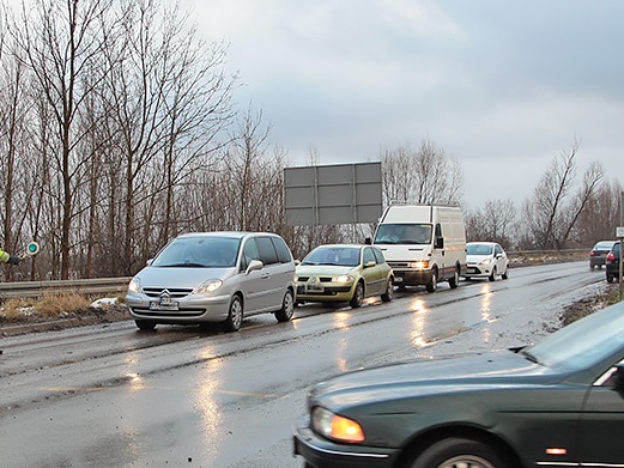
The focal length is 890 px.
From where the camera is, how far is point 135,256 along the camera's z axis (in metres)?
29.3

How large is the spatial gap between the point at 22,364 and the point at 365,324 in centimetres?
770

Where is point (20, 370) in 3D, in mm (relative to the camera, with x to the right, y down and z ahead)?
(-3707, 1737, 11118)

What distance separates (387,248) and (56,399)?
65.7 feet

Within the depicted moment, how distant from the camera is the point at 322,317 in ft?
64.0

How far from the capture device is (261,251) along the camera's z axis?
1802 centimetres

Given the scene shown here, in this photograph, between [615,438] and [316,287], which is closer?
[615,438]

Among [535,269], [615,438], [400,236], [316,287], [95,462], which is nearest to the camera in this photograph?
[615,438]

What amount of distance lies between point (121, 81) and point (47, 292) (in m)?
10.8

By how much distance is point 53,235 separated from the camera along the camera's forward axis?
30693 millimetres

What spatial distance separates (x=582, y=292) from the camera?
88.8ft

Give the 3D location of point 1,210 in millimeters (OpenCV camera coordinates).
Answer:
(-11280, -878, 31952)

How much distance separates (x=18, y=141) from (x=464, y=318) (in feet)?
63.5

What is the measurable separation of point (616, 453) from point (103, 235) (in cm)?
2783

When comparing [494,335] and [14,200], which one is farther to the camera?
[14,200]

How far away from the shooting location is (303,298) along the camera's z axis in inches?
887

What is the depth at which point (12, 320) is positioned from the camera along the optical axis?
17426 mm

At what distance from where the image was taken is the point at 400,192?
73193 mm

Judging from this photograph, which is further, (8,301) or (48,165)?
(48,165)

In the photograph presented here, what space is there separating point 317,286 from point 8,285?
7442 millimetres

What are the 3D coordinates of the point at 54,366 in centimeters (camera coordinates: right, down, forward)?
(-337, 174, 1146)

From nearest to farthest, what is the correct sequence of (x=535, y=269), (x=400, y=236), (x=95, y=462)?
(x=95, y=462) < (x=400, y=236) < (x=535, y=269)

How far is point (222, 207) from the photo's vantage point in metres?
40.0
